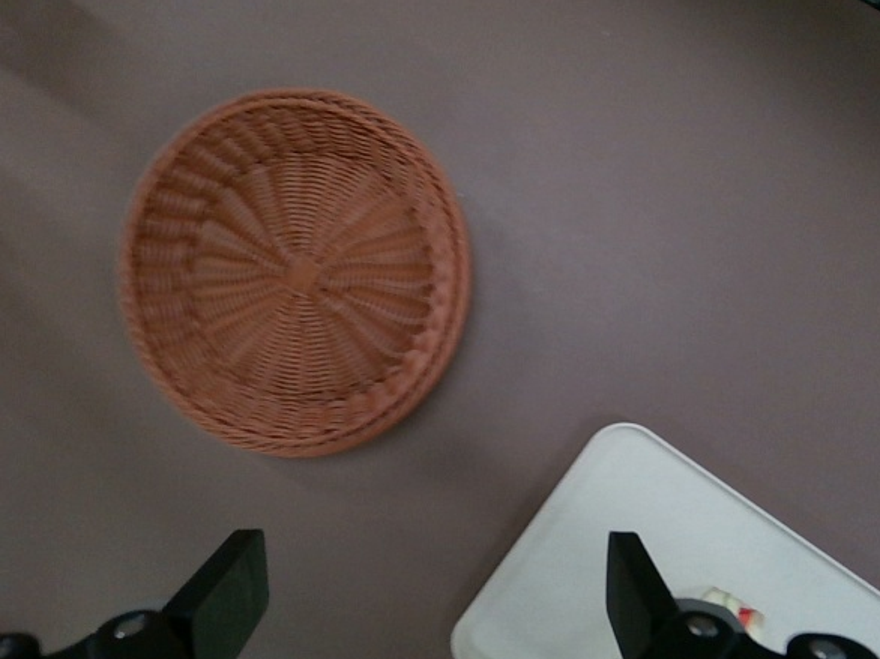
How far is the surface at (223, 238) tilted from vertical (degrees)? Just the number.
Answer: 90
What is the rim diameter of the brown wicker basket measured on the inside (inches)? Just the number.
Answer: 11
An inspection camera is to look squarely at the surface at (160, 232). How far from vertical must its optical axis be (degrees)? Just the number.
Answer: 56
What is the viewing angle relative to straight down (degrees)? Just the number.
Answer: 9
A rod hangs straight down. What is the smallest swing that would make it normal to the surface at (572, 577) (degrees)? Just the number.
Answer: 0
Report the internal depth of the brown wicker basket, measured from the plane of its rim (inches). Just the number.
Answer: 2
